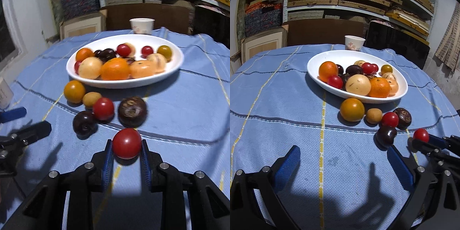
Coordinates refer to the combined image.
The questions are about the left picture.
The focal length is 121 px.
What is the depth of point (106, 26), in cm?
102.5
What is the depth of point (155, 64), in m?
0.194
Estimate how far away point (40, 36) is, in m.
0.912
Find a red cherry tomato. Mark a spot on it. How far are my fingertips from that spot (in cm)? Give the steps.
Where the fingertips would meet: pixel (128, 145), depth ~ 12.9 cm
Red cherry tomato: pixel (126, 143), depth ~ 10.4 cm
Forward = object depth - fingertip depth = 10.4 - 12.9 = -2.5 cm
Right of the fingertips ~ -0.1 cm
Down from the fingertips ~ -0.9 cm
Straight-line distance = sqrt(forward**2 + right**2 + down**2) = sqrt((-2.5)**2 + (-0.1)**2 + (-0.9)**2) = 2.7 cm
